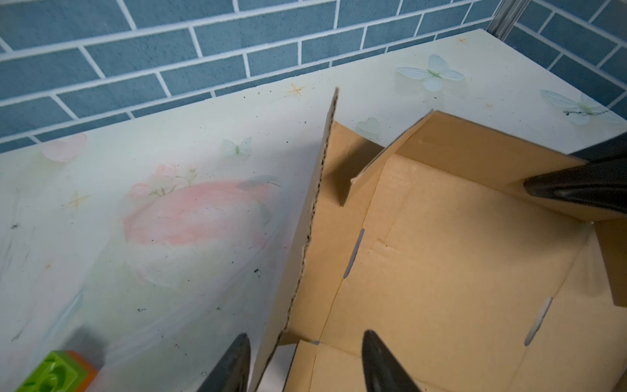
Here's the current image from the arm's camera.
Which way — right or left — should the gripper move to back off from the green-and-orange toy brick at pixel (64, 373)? right
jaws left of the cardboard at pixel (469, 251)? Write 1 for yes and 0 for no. 1
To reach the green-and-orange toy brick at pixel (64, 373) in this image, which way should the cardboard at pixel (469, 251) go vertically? down
